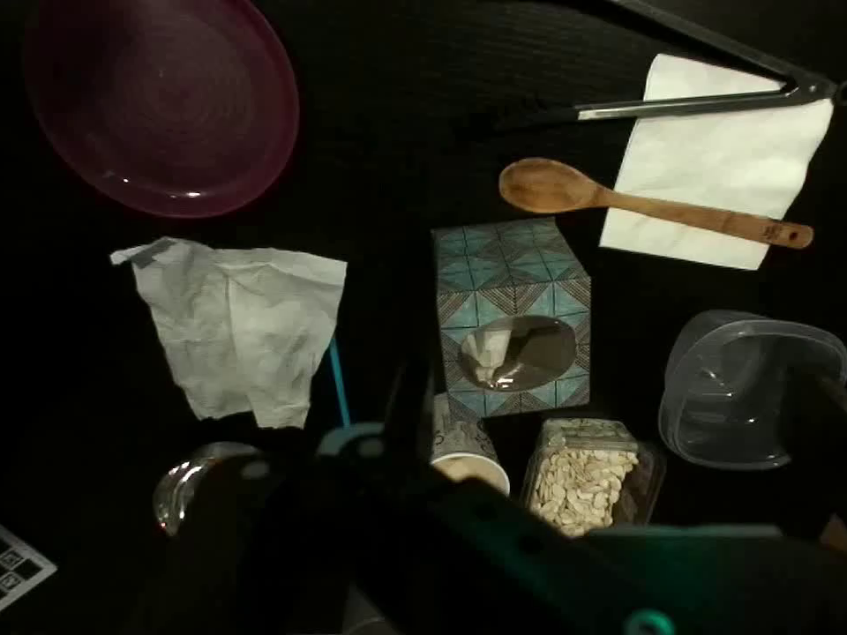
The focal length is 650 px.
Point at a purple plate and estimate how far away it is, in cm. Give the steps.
Location: (177, 97)
Endpoints: (33, 109), (299, 109)
Apparent size = 299 - 33 = 266 px
Real size ~ 18.7 cm
Depth = focal length * real size / apparent size = 650 * 18.7 / 266 = 45.7 cm
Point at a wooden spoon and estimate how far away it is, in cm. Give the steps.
Location: (549, 185)
Endpoints: (498, 180), (767, 217)
Apparent size = sqrt((767 - 498)**2 + (217 - 180)**2) = 272 px
Real size ~ 25.2 cm
Depth = focal length * real size / apparent size = 650 * 25.2 / 272 = 60.2 cm
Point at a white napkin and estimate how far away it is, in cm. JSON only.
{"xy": [714, 159], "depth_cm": 56.1}
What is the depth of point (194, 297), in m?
0.562
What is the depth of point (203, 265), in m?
0.546
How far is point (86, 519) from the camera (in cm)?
67.1
